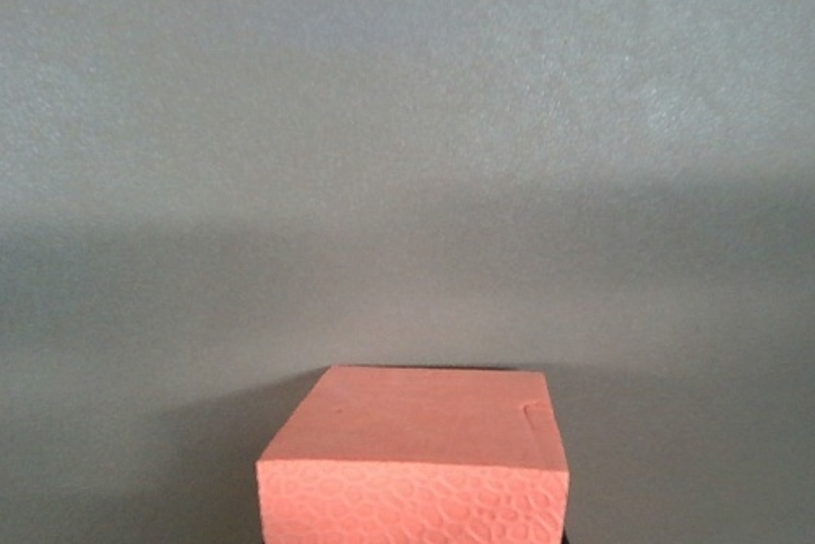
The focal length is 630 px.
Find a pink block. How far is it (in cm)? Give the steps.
Position in the image: (414, 483)
Edge pixels: (265, 535), (560, 535)
Span in pixels = 560 - 265 = 295 px
Actual span ≈ 5.6 cm
Distance from the camera = focal length · actual span / span in pixels = 630 · 5.6 / 295 = 12.0 cm
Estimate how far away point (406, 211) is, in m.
0.168
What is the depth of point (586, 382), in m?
0.189
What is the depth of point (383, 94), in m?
0.160
